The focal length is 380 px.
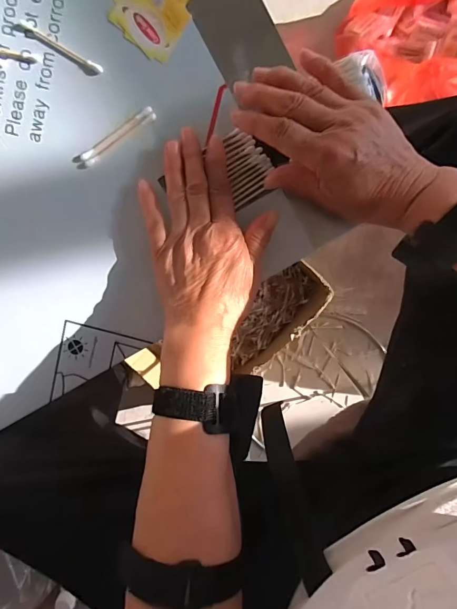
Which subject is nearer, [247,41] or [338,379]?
[247,41]

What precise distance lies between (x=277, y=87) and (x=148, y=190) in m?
0.130

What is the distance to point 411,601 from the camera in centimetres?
15.7

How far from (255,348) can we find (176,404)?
18.64 inches

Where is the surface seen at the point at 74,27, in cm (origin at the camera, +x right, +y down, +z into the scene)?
(-12.6, -22.7, 30.8)

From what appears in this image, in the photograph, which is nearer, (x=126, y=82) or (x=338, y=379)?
(x=126, y=82)

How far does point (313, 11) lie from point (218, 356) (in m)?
0.751

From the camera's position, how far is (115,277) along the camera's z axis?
0.345m

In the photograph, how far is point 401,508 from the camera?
260mm

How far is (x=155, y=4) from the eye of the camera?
1.002ft

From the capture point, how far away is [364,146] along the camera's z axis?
0.860 feet

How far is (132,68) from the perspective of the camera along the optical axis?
1.030 ft

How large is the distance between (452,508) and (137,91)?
1.291ft

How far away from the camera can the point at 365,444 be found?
13.56 inches

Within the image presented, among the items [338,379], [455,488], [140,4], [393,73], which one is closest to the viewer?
[455,488]

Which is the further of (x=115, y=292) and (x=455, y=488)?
(x=115, y=292)

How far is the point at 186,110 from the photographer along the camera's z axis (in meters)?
0.324

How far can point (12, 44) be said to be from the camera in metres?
0.310

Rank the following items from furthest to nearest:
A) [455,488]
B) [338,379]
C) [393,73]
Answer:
[338,379]
[393,73]
[455,488]

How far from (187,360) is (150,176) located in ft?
0.532

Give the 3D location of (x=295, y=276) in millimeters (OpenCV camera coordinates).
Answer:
(134, -55, 749)

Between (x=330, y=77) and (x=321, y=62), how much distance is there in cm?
1.3

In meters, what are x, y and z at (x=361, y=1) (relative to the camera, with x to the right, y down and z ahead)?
(0.227, -0.517, 0.643)
